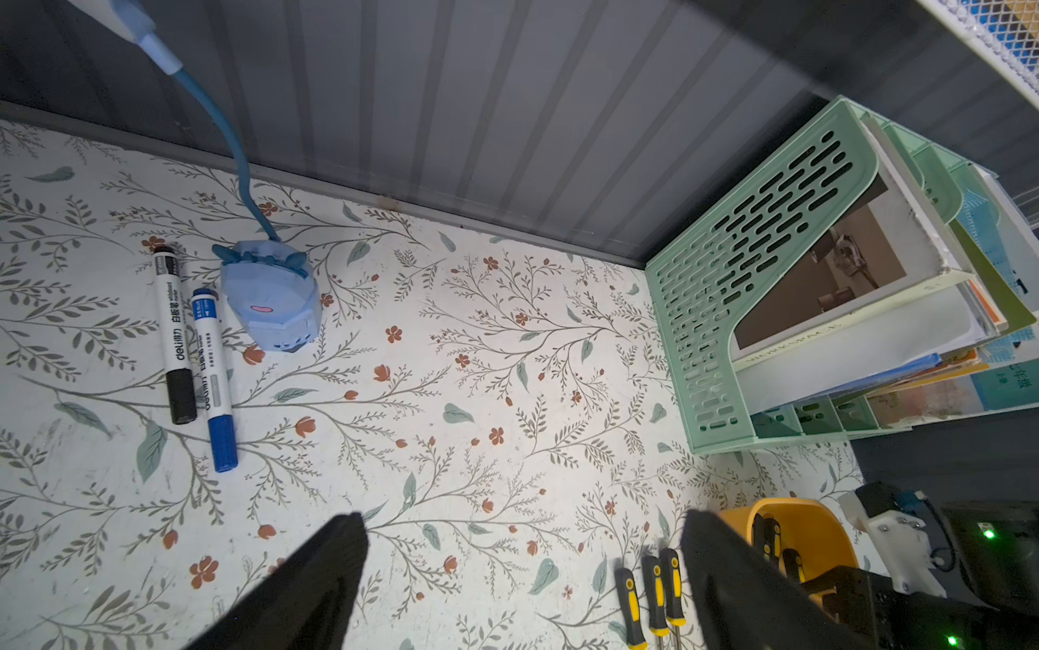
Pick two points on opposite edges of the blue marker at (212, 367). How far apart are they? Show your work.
True size ≈ 14.0 cm
Endpoints: (202, 289), (227, 470)
Size in the image = √((227 - 202)² + (470 - 289)²) = 183 px
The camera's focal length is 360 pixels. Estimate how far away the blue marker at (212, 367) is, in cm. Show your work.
Depth = focal length · true size / size in the image = 360 · 14.0 / 183 = 27.5 cm
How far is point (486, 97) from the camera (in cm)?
34.3
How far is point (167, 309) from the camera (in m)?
0.286
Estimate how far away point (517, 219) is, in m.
0.490
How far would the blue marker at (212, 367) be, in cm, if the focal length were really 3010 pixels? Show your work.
Depth = focal length · true size / size in the image = 3010 · 14.0 / 183 = 230.3 cm
